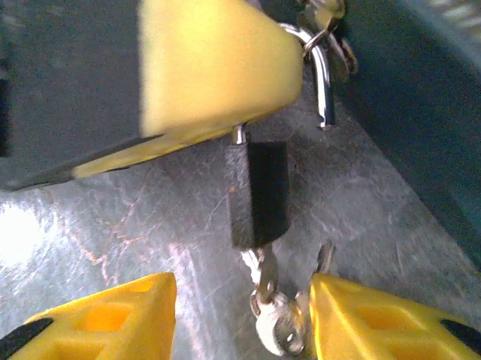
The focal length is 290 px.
Question: For alignment with the key at (263, 274), what lateral step should the arm take? Tell me briefly.
Answer: Should be 6 mm right.

Question: Would you say the padlock at (259, 191) is less than 59 mm from the gripper's fingertips? Answer yes or no.
Answer: yes

